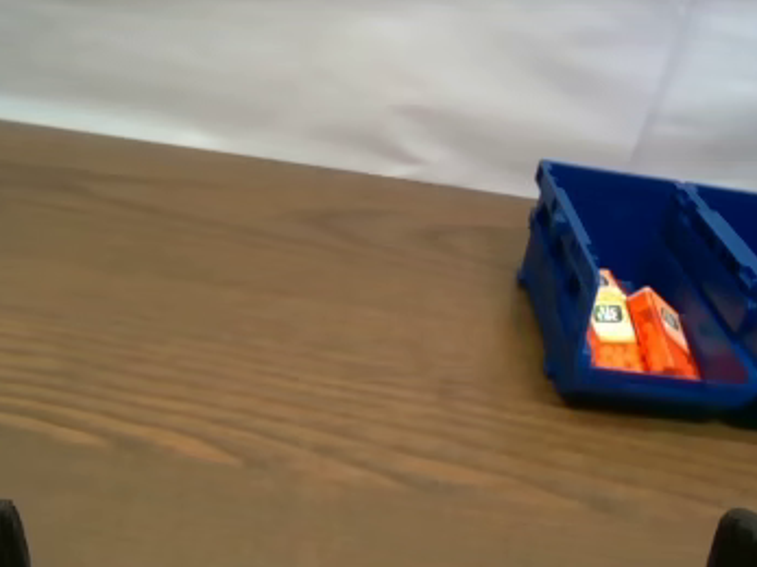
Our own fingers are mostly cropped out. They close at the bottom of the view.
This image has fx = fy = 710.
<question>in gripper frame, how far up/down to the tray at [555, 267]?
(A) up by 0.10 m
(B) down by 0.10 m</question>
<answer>(B) down by 0.10 m</answer>
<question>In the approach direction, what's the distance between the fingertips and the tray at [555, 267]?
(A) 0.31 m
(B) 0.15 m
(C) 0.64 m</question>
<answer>(A) 0.31 m</answer>
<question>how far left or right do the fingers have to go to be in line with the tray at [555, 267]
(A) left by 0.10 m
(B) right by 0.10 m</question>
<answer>(B) right by 0.10 m</answer>
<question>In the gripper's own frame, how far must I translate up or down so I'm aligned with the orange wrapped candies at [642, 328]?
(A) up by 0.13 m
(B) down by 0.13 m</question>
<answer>(B) down by 0.13 m</answer>
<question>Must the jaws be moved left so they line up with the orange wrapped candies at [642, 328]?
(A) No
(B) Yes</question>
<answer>(A) No</answer>
